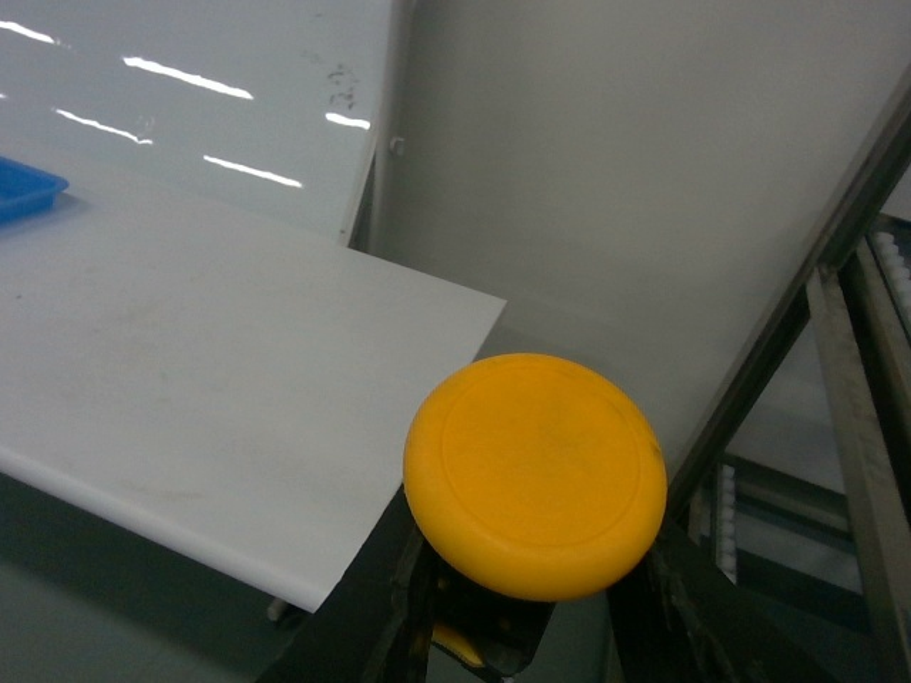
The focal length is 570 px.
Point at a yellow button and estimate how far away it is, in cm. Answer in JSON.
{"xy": [535, 480], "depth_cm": 7.2}
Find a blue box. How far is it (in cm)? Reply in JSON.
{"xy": [30, 191], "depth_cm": 76.4}
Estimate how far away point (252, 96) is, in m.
0.838
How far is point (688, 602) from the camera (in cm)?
6.6
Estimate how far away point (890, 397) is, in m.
0.608
